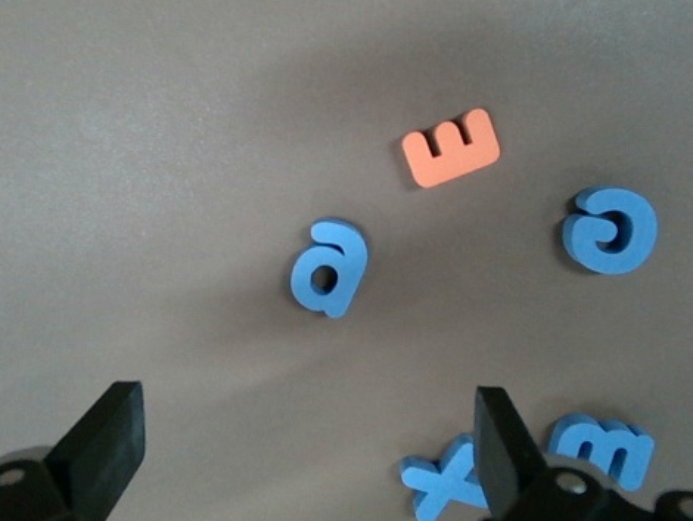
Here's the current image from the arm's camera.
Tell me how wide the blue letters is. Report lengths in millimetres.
24 millimetres
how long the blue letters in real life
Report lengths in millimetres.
34 millimetres
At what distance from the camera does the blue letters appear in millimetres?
214 millimetres
